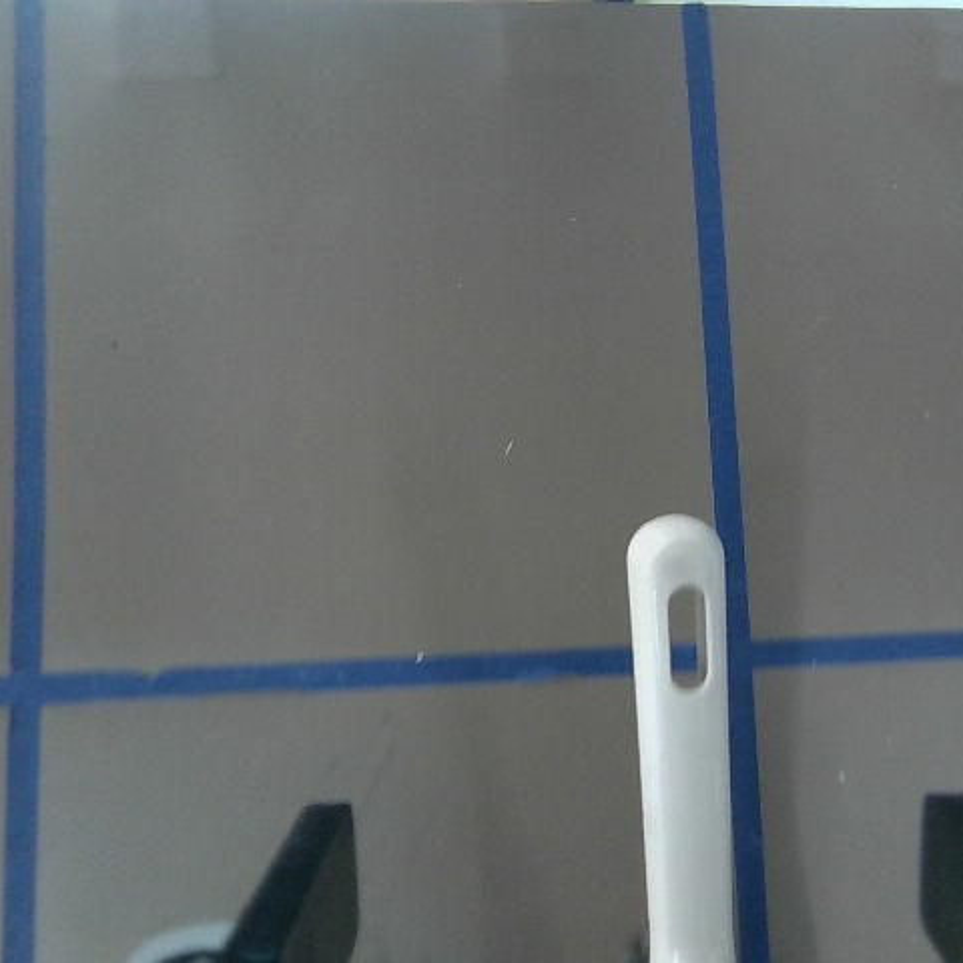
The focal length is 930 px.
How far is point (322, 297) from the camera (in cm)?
32.1
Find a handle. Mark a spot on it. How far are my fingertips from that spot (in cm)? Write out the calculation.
Where the fingertips would meet: pixel (633, 820), depth ≈ 16.0 cm
Handle: pixel (673, 552), depth ≈ 32.1 cm
Forward = object depth - fingertip depth = 32.1 - 16.0 = 16.1 cm
Right of the fingertips ≈ 2.6 cm
Down from the fingertips ≈ -3.4 cm
Distance = sqrt(forward^2 + right^2 + down^2) = sqrt(16.1^2 + 2.6^2 + (-3.4)^2) = 16.7 cm
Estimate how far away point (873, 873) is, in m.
0.316
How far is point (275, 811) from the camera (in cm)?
30.4
